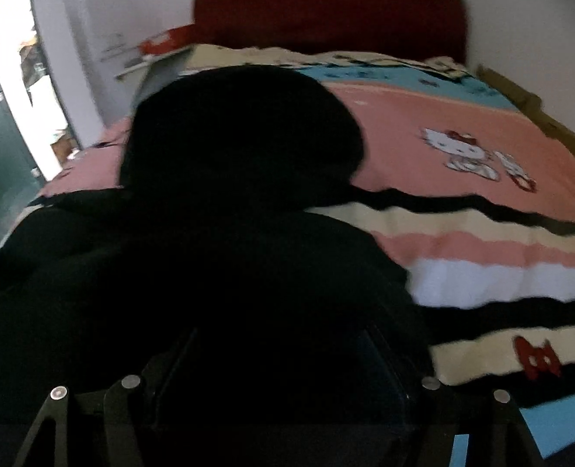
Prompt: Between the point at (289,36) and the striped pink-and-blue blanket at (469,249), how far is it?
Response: 1.350 meters

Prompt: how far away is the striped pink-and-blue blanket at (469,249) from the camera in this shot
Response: 0.261 meters

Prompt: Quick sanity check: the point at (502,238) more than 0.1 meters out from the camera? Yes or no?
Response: yes

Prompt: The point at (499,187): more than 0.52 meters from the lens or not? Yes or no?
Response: no

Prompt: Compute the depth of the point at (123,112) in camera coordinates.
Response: 1.134 meters

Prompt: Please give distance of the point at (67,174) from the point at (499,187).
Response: 0.950 meters

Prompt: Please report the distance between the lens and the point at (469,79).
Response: 0.788 meters

